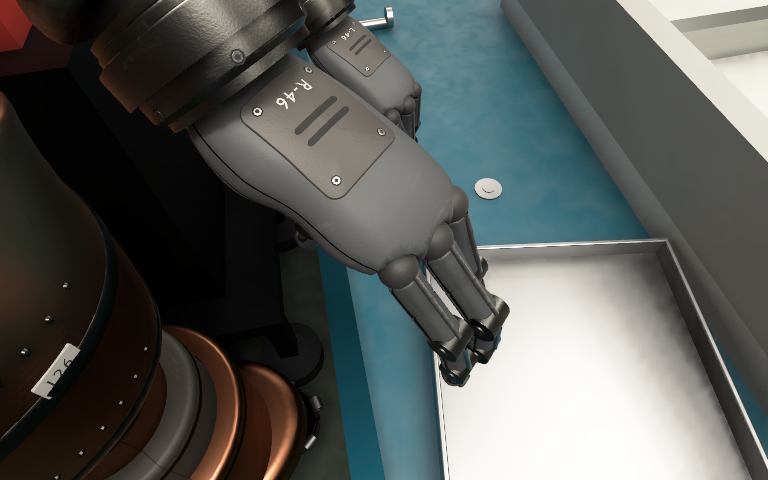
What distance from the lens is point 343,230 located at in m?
0.142

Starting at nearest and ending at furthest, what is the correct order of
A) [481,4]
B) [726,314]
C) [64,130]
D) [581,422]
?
1. [581,422]
2. [726,314]
3. [64,130]
4. [481,4]

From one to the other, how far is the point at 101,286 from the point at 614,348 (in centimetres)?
51.6

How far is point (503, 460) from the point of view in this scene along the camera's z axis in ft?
1.393

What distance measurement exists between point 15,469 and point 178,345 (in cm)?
39.2

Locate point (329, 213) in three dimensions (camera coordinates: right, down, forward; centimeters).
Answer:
(-1.7, -0.8, 14.1)

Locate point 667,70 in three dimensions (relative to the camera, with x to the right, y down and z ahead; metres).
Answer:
(0.298, -0.178, 0.486)

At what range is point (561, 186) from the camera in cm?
61.3

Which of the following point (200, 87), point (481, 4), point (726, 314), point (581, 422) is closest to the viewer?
point (200, 87)

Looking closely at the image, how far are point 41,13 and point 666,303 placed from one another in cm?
57.0

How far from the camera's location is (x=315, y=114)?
141 mm

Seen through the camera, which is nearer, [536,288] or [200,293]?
[536,288]

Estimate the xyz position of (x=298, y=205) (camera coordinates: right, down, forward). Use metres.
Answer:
(-0.026, -0.011, 0.142)

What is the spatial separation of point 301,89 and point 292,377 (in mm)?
1245

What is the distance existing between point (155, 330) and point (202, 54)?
0.526 m

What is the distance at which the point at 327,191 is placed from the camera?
5.47 inches

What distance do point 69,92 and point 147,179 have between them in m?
0.192

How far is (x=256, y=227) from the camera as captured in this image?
1.257 m

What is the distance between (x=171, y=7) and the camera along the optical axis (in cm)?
11.2

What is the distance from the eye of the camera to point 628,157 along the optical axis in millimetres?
576

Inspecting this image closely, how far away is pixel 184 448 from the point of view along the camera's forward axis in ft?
2.344

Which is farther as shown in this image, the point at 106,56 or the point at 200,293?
the point at 200,293

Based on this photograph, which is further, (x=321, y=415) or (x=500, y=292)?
(x=321, y=415)
